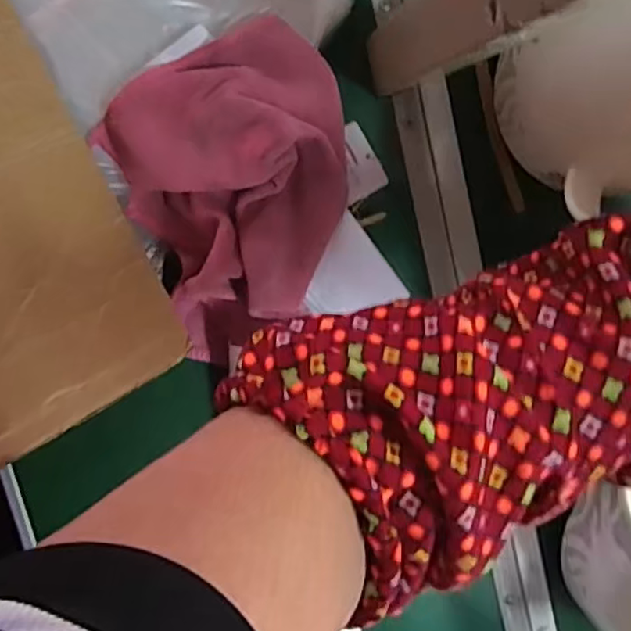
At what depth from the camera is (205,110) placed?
0.372 m

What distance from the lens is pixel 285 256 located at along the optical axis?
1.325ft

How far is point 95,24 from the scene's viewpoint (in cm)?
36.8

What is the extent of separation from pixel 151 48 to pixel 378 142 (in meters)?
0.173

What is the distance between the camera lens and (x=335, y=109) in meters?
0.399

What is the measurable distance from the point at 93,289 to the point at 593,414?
291 mm

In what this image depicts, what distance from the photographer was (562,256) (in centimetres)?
27.6

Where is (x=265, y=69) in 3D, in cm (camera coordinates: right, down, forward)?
(-3.4, -16.6, 38.1)

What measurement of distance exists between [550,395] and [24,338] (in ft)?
0.971

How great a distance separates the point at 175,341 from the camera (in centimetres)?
39.5

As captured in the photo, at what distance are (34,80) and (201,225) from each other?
14.8cm

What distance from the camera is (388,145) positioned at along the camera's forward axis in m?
0.429

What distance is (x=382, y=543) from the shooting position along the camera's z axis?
0.748 feet

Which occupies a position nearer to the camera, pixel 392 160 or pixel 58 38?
pixel 58 38

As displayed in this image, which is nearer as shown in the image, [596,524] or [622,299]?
[622,299]

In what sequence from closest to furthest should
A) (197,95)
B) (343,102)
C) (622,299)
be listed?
(622,299), (197,95), (343,102)

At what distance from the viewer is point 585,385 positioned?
0.243 meters

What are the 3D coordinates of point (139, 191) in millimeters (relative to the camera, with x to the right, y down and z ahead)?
(-120, -85, 394)

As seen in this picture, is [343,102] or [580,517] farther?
[580,517]

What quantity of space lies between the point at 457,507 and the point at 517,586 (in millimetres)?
359

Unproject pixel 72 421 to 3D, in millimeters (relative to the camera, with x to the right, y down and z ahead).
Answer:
(-149, 62, 373)

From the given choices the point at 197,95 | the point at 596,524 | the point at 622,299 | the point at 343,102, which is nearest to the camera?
the point at 622,299

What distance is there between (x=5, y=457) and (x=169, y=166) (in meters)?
0.199
